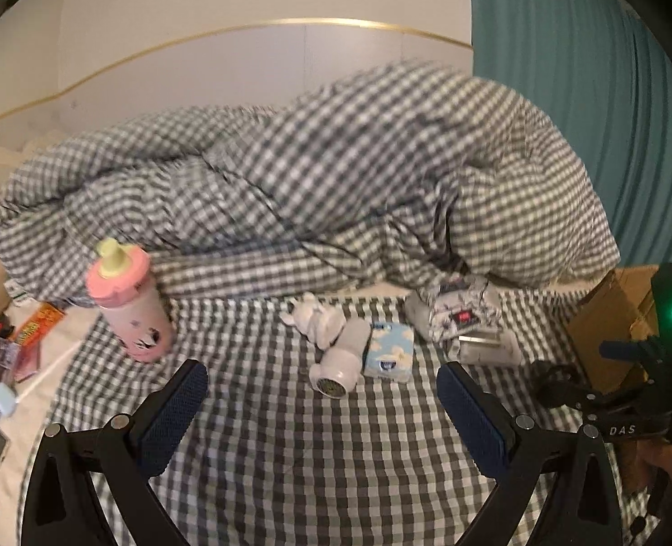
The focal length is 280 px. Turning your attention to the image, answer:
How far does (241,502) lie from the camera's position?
17.5 cm

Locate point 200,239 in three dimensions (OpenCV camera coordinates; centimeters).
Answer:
(-17.5, -4.5, 33.0)

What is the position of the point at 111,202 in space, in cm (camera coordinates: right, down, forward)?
(-32.9, -10.9, 30.4)

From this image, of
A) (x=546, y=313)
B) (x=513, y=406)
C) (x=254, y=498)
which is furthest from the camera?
(x=546, y=313)

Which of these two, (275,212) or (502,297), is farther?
(502,297)

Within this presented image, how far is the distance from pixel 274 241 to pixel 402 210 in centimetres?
18.6

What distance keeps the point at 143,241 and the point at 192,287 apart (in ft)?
0.340

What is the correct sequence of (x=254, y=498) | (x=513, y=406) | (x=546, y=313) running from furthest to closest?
(x=546, y=313), (x=513, y=406), (x=254, y=498)

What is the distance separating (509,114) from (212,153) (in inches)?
17.75

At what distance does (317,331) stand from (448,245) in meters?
0.235

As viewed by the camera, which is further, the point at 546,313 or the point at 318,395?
the point at 546,313

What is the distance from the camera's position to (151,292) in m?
0.273

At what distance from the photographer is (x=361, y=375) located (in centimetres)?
30.0

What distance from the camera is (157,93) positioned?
852 mm

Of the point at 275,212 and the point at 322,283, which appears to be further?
the point at 322,283

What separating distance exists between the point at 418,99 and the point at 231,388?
39.7 centimetres

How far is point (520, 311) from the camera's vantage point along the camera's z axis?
371 mm

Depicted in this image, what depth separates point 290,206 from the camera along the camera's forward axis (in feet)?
1.027

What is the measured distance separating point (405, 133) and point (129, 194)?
379mm

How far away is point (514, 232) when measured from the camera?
34.5 cm

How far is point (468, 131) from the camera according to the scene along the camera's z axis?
0.972 feet

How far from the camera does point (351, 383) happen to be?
0.862 feet

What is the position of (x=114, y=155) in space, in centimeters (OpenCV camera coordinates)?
(-32.9, -18.3, 29.4)
